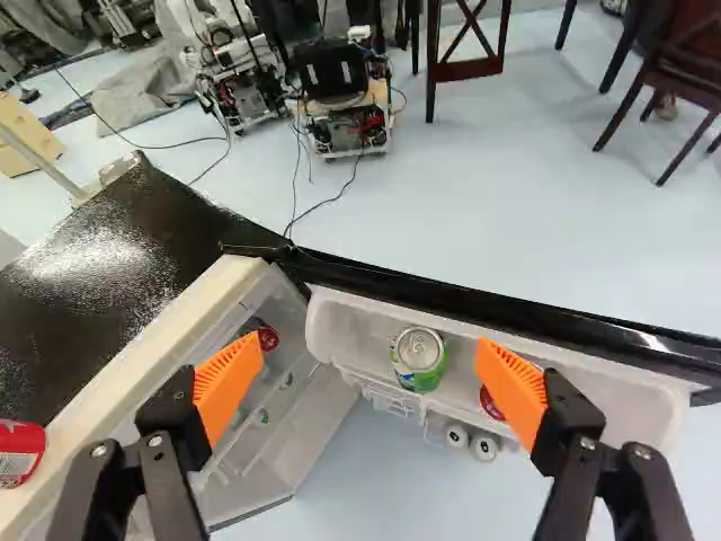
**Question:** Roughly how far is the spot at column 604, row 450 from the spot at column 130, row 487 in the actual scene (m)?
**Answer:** Around 0.187 m, point to point.

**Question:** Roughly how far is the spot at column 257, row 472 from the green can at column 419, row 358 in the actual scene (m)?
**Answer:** Around 0.695 m, point to point.

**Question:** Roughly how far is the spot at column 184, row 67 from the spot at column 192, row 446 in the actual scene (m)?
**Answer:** Around 3.310 m, point to point.

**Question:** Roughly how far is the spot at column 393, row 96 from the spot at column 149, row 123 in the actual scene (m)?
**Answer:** Around 2.274 m, point to point.

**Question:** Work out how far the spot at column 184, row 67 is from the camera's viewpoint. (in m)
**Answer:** It's 2.301 m away.

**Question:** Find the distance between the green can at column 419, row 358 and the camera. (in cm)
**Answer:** It's roughly 28.9 cm from the lens.

